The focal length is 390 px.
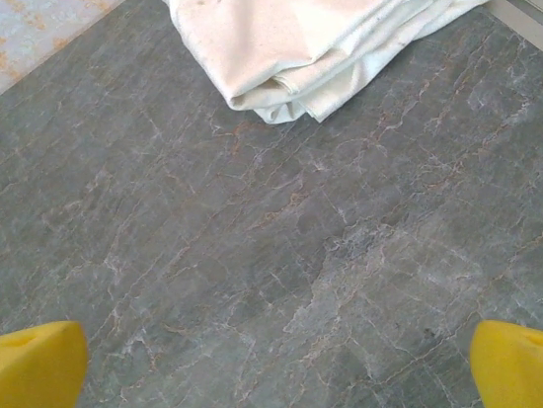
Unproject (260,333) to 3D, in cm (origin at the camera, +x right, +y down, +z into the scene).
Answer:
(-0.8, 8.5, 25.7)

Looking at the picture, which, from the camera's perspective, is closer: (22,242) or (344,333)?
(344,333)

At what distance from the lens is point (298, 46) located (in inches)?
10.47

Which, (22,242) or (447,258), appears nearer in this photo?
(447,258)

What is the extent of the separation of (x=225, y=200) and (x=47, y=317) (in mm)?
181

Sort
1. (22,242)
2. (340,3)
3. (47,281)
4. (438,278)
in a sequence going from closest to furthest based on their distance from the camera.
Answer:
(438,278)
(340,3)
(47,281)
(22,242)

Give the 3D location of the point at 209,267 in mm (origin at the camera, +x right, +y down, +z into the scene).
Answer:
(-45, 46, 286)

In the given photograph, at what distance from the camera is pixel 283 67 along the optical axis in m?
0.26

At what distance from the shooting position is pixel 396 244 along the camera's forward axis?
0.24m

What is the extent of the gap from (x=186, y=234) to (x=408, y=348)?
177 mm

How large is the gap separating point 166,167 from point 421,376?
24.7 centimetres

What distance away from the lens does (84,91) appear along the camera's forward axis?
1.355ft

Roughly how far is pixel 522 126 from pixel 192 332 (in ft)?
0.85

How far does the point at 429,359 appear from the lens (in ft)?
0.71

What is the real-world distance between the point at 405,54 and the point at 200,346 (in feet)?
0.86

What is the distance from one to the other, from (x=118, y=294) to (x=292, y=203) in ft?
0.51

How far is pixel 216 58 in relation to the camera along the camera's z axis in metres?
0.26

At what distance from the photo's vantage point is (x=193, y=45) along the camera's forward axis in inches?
11.03

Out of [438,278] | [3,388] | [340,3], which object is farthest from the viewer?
[340,3]

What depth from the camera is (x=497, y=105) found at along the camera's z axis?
0.25 meters

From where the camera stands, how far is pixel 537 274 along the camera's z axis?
213 mm

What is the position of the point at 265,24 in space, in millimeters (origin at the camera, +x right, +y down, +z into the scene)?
(-5, -133, 282)

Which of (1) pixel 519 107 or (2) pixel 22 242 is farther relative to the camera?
(2) pixel 22 242
